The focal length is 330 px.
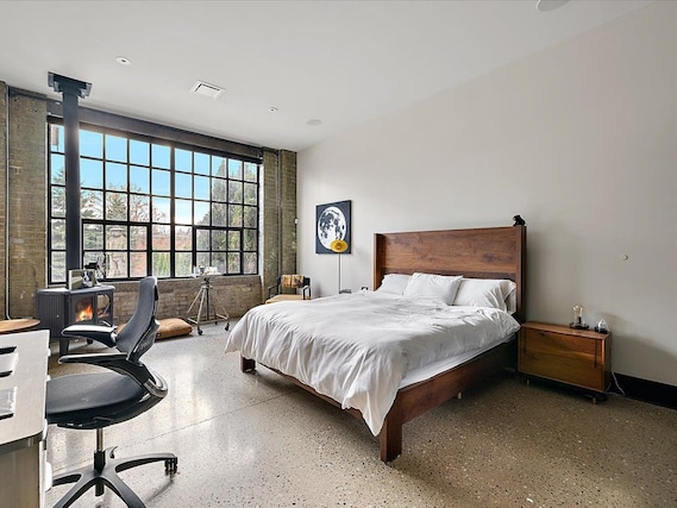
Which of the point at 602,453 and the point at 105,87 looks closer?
the point at 602,453

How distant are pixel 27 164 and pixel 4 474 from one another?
15.8 ft

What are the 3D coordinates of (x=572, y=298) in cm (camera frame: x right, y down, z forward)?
(222, 42, 328)

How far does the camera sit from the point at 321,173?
614cm

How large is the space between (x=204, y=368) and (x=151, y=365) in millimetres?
578

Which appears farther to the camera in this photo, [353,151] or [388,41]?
[353,151]

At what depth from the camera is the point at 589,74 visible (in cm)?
317

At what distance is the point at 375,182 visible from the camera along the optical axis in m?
5.16

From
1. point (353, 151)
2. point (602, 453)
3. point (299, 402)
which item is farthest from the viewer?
point (353, 151)

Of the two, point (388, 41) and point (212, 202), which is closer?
point (388, 41)

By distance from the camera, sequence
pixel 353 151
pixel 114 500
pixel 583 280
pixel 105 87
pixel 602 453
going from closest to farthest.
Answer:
1. pixel 114 500
2. pixel 602 453
3. pixel 583 280
4. pixel 105 87
5. pixel 353 151

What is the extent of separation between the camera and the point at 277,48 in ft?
10.7

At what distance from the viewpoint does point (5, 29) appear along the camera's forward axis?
9.52ft

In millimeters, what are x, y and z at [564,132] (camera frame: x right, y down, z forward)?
(2171, -1170, 3320)

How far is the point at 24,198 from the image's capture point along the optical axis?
4033mm

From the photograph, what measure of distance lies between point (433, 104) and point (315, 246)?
309 centimetres

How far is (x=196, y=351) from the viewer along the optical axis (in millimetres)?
4013

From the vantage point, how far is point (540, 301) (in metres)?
3.49

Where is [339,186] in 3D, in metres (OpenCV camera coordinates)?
(0.01, -1.17, 5.77)

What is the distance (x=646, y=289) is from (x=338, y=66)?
11.6 feet

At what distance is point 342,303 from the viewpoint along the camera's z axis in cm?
358

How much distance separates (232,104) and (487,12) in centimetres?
316

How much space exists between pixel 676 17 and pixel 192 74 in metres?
4.43
